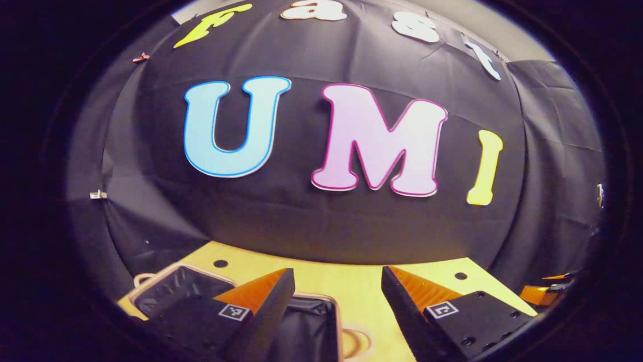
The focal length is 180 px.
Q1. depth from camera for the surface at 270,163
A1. 45.1cm

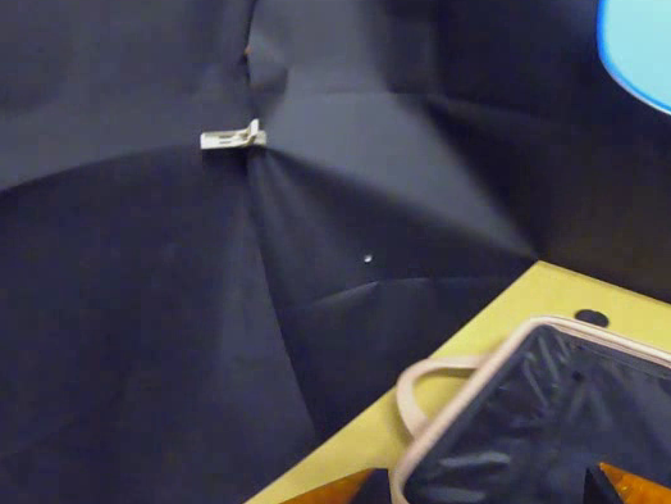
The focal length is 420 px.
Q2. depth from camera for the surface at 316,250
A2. 64.9cm

